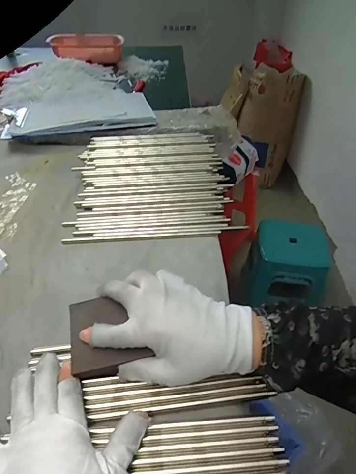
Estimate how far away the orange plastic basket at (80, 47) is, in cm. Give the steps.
Edge pixels: (45, 41), (124, 42)
Physical size ~ 32.1 cm
Apparent size = sqrt((124 - 45)**2 + (42 - 41)**2) = 79 px
Focal length ~ 320 px
Distance = focal length * physical size / apparent size = 320 * 32.1 / 79 = 130.0 cm
